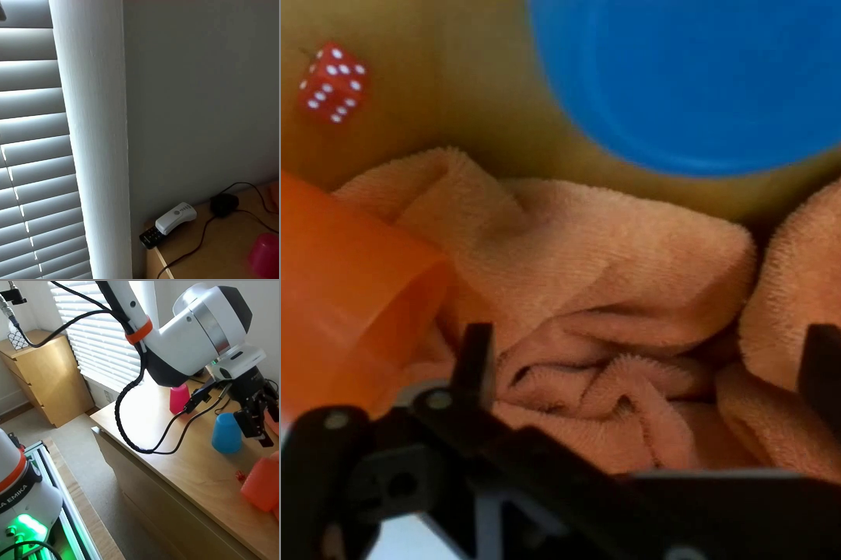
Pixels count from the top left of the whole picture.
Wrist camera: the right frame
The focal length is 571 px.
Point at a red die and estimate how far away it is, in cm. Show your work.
Position in the image: (332, 82)
Edge pixels: (310, 114), (355, 57)
Apparent size = sqrt((355 - 310)**2 + (114 - 57)**2) = 73 px
Actual size ~ 2.1 cm
Distance from the camera = focal length * actual size / apparent size = 571 * 2.1 / 73 = 16.4 cm
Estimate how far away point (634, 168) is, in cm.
21.0
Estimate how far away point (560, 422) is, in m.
0.23
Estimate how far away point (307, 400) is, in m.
0.15
